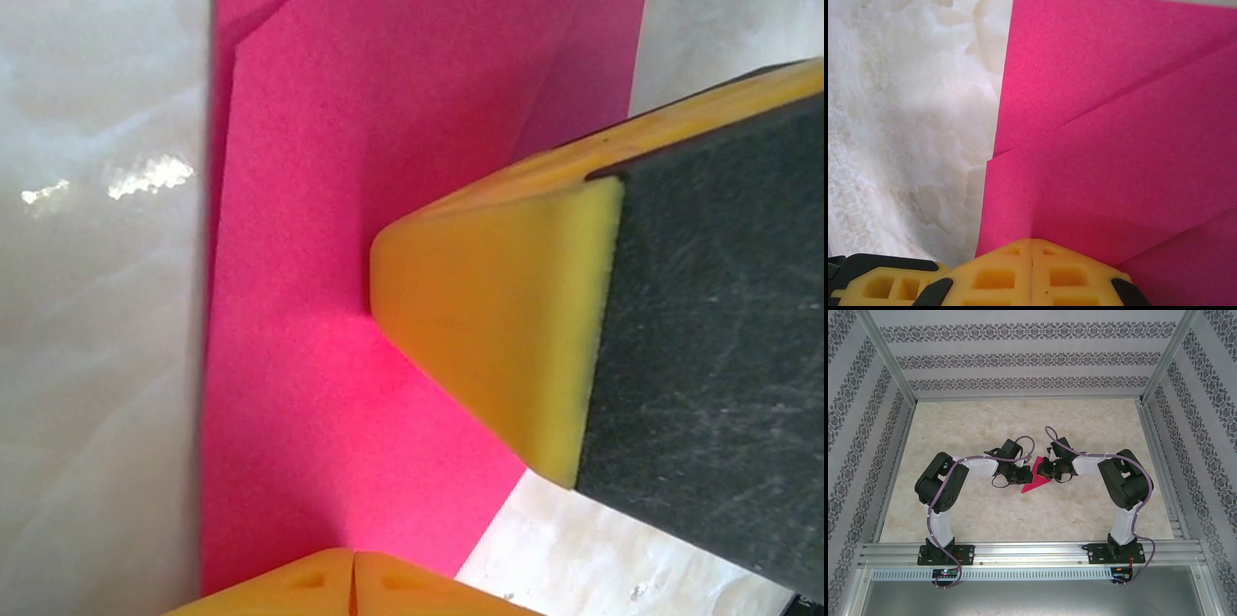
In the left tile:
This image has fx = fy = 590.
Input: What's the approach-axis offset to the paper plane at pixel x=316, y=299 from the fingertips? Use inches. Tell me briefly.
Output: 0.4 inches or so.
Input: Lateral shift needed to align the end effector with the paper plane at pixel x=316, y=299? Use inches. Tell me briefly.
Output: Looks like 0.2 inches to the left.
